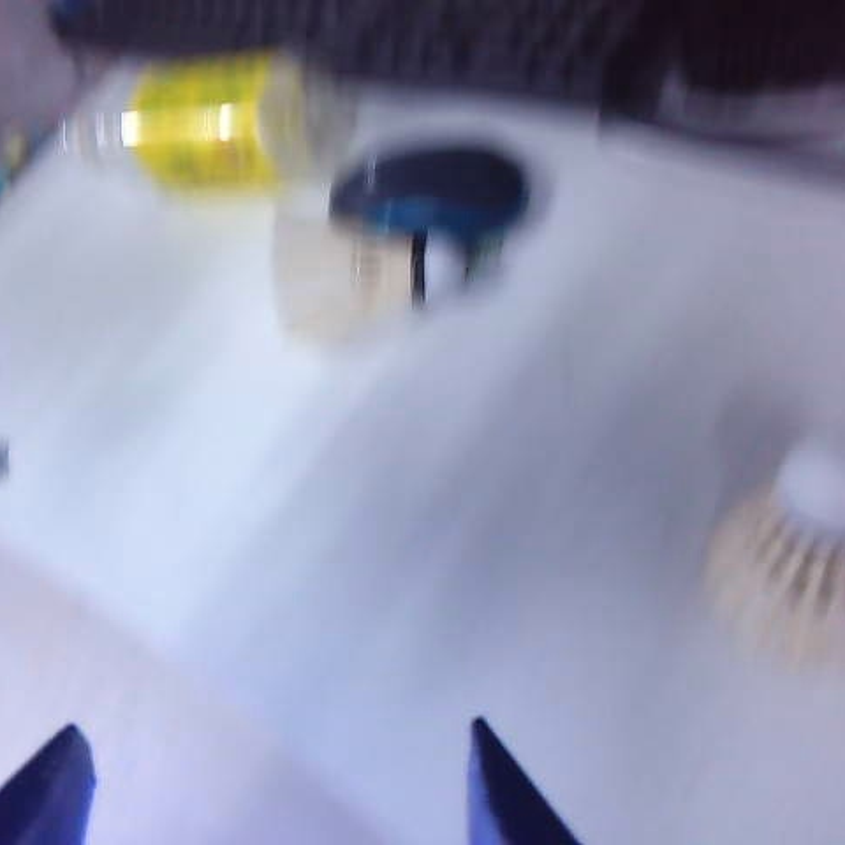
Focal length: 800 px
the shuttlecock at pixel (808, 573) lateral displacement ... 13 centimetres to the right.
the blue mouse observed depth ... 36 centimetres.
TCP lateral offset to the blue mouse ... 5 centimetres to the right.
